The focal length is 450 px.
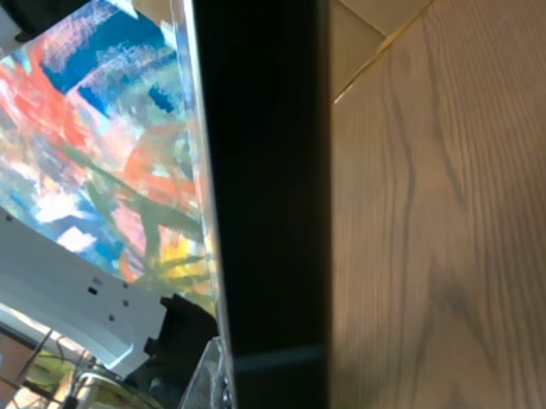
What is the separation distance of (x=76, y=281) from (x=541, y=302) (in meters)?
0.335

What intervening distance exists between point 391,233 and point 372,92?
0.315 metres

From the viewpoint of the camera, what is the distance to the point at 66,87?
94.0 centimetres

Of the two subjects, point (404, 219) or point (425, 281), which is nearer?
point (425, 281)

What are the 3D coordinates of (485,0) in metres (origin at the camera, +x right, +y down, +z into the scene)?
(0.250, -0.242, 0.554)

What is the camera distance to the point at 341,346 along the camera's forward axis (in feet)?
1.465

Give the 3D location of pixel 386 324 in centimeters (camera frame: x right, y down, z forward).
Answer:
(9.8, 10.6, 40.7)

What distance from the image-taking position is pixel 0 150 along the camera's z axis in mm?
1106

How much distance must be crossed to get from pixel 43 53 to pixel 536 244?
92.7 cm

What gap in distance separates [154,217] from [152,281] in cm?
30.0

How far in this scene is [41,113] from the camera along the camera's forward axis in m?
1.004

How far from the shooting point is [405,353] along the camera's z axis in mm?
370

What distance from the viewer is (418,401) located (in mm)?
335

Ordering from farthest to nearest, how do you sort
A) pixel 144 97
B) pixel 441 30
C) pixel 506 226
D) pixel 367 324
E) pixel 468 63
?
pixel 144 97
pixel 441 30
pixel 468 63
pixel 367 324
pixel 506 226

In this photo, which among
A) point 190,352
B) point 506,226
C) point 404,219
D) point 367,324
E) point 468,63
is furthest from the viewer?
point 468,63

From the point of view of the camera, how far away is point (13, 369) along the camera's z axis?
1653mm

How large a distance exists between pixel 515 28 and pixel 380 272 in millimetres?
281

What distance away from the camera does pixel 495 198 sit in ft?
1.231

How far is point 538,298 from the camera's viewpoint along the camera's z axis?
0.976 ft

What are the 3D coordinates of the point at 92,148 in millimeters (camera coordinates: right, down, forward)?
(-432, -134, 1053)

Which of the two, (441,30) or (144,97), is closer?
(441,30)

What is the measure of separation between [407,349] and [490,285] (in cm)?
8.4

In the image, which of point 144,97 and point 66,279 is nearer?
point 66,279
